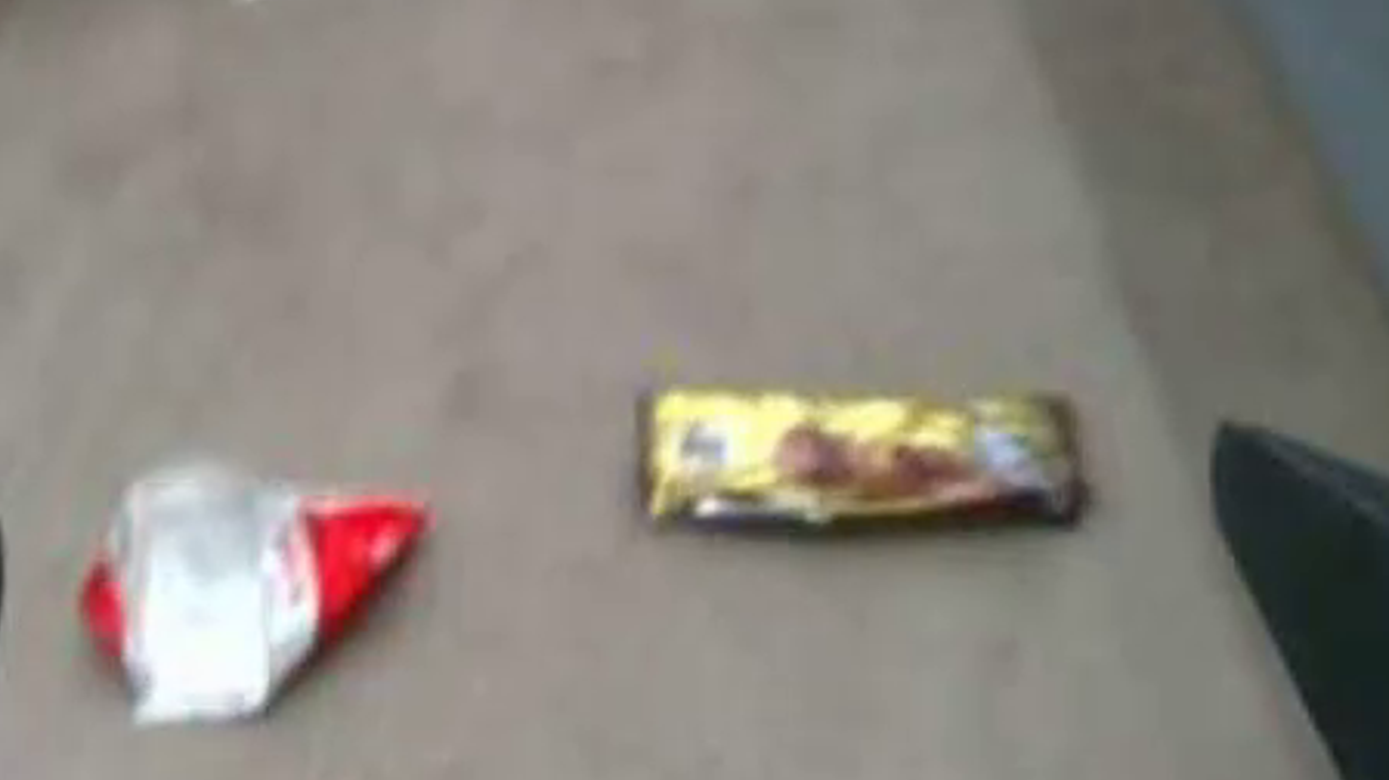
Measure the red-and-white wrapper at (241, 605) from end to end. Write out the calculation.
Actual size ~ 12.4 cm
Endpoints: (87, 578), (343, 623)
Size in the image = sqrt((343 - 87)**2 + (623 - 578)**2) = 260 px
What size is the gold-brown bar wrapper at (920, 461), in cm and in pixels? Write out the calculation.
Actual size ~ 19.8 cm
Endpoints: (640, 454), (1079, 465)
Size in the image = sqrt((1079 - 640)**2 + (465 - 454)**2) = 439 px
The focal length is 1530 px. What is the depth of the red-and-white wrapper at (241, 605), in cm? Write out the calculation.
Depth = focal length * actual size / size in the image = 1530 * 12.4 / 260 = 73.0 cm
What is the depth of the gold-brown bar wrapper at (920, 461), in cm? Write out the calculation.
Depth = focal length * actual size / size in the image = 1530 * 19.8 / 439 = 69.0 cm
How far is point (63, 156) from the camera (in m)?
1.103
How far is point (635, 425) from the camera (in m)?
0.783
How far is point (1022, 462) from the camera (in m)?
0.686
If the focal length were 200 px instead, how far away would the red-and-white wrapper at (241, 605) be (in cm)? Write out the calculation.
Depth = focal length * actual size / size in the image = 200 * 12.4 / 260 = 9.5 cm
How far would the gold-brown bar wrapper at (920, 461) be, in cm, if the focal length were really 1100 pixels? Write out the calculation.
Depth = focal length * actual size / size in the image = 1100 * 19.8 / 439 = 49.6 cm
